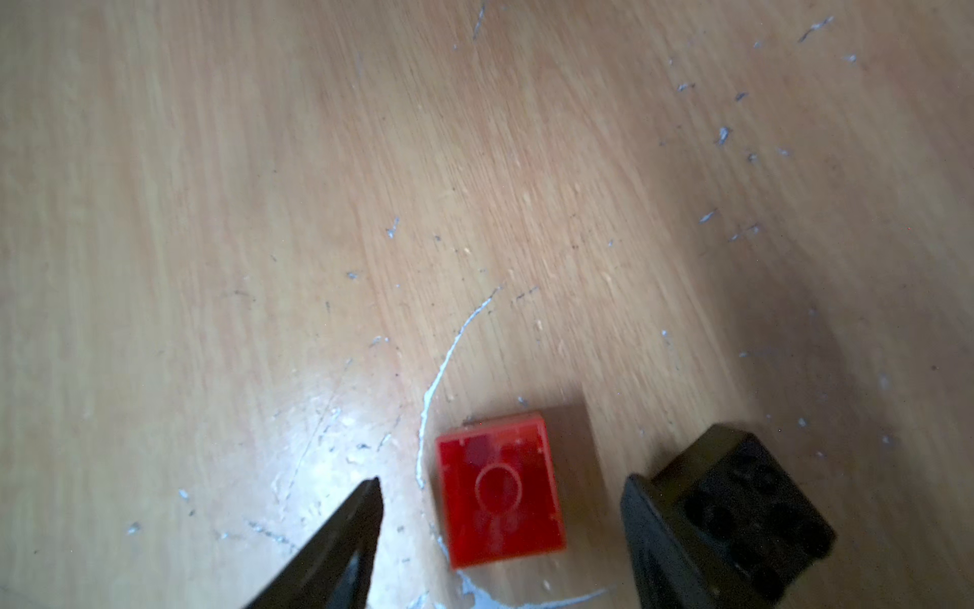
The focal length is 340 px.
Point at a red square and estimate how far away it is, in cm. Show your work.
Position in the image: (502, 508)
Opposite edges: (442, 500), (554, 480)
Size in pixels = sqrt((554 - 442)**2 + (500 - 480)**2) = 114 px
Real size ~ 3.2 cm
Depth = focal length * real size / size in pixels = 340 * 3.2 / 114 = 9.5 cm
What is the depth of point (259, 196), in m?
0.144
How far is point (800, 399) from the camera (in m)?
0.115
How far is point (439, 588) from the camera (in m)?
0.111
